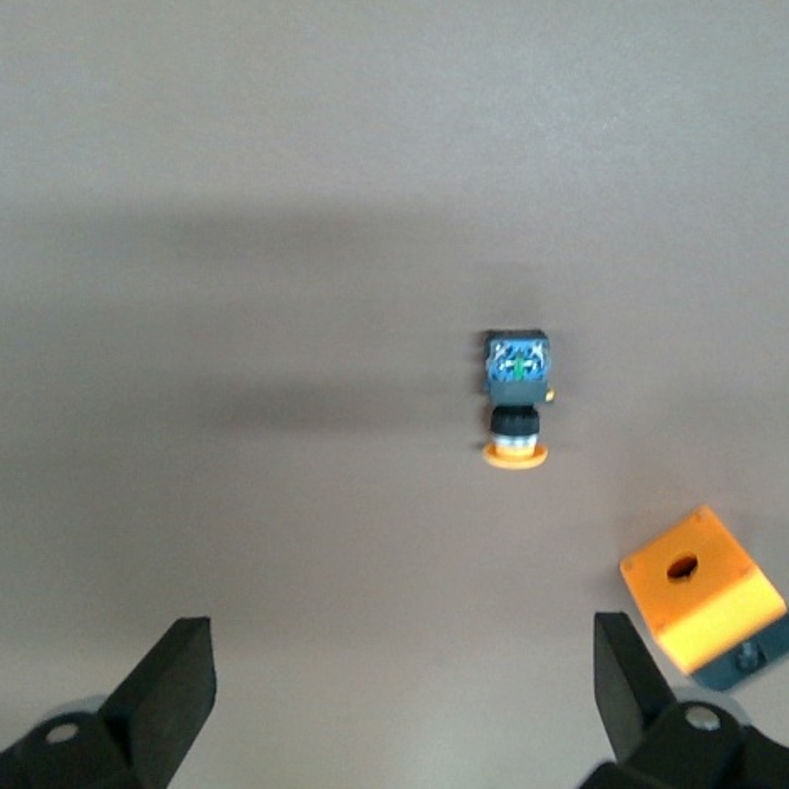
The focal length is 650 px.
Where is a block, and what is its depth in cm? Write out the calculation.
Location: (702, 590)
Endpoints: (657, 639), (760, 570)
Size in the image = sqrt((760 - 657)**2 + (639 - 570)**2) = 124 px
True size ~ 6.9 cm
Distance = focal length * true size / size in the image = 650 * 6.9 / 124 = 36.2 cm
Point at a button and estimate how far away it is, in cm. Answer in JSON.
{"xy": [518, 396], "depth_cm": 37.2}
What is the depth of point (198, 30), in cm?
32.6
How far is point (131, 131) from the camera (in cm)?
34.1
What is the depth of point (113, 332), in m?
0.38
